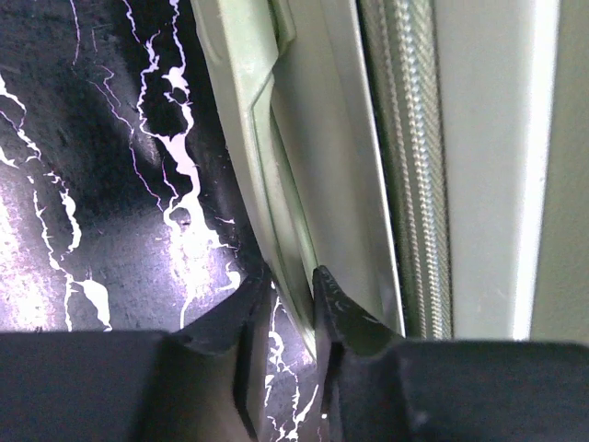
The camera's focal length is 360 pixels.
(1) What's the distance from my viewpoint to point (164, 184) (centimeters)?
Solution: 16.9 cm from the camera.
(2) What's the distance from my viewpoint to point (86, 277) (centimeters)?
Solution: 16.4 cm from the camera.
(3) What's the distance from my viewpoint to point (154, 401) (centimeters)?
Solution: 3.4 cm from the camera.
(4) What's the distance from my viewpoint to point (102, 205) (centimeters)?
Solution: 15.8 cm from the camera.
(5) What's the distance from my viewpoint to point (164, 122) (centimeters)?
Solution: 16.1 cm from the camera.
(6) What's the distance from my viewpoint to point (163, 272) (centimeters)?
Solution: 18.3 cm from the camera.
